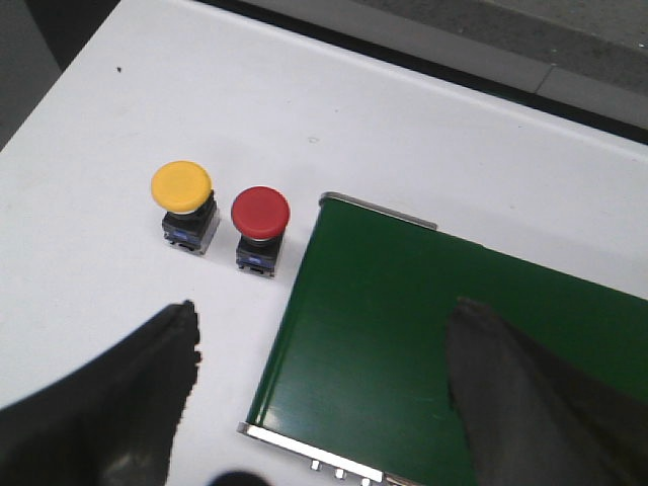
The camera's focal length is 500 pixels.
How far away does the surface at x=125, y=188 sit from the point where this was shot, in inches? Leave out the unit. 16.0
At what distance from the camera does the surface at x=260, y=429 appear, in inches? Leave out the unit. 10.6
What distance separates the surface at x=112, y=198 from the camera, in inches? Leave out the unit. 15.7
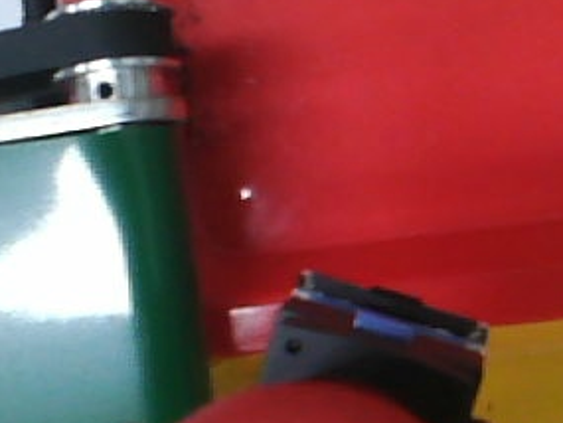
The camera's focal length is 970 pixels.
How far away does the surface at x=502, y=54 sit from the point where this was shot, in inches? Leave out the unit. 10.6
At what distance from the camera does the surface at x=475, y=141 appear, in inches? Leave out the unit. 10.5
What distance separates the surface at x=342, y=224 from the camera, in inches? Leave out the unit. 10.5
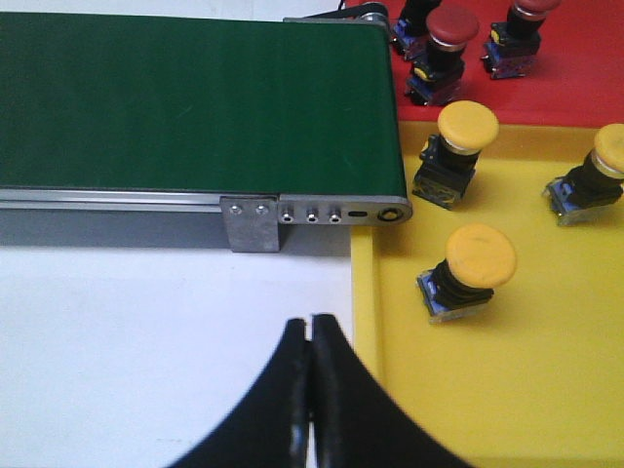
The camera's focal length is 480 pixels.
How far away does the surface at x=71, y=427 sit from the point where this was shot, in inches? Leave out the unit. 10.9
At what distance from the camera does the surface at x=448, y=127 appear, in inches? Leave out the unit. 11.8
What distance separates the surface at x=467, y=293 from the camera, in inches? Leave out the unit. 10.8
